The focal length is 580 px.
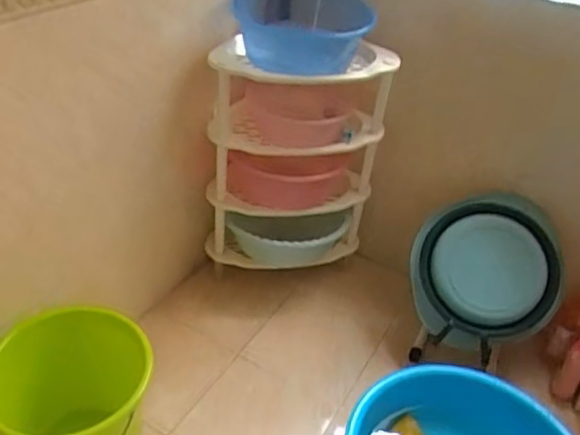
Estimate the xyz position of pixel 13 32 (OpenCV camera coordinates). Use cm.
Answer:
(-45.9, -30.6, 93.4)

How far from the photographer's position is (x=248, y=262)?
5.511ft

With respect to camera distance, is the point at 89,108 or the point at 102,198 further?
the point at 102,198

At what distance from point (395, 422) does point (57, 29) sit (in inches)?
44.21

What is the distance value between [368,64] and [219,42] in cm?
37.9

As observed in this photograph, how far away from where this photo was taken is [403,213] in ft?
6.468

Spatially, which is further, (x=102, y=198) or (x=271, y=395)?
(x=271, y=395)

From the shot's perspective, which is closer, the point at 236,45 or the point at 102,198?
the point at 102,198

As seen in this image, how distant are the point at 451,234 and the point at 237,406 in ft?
2.319

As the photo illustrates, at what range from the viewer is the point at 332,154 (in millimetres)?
1535

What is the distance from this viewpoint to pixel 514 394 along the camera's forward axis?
126.7 centimetres

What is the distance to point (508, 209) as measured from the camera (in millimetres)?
1506

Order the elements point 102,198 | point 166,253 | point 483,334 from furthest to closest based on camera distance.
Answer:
point 166,253, point 483,334, point 102,198

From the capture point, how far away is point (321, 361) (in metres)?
1.594

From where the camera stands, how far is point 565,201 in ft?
6.268

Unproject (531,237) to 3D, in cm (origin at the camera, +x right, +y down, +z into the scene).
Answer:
(59.8, 4.9, 145.8)

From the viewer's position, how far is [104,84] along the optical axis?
3.910ft

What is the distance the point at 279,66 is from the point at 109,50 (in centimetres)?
52.3

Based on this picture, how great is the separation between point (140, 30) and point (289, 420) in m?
0.970

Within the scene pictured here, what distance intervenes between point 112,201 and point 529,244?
1.042 m

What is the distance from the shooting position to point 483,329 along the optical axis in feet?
4.848

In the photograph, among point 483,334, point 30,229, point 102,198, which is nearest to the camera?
point 30,229

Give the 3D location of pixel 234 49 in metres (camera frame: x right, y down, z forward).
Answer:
(-0.143, -0.431, 1.474)
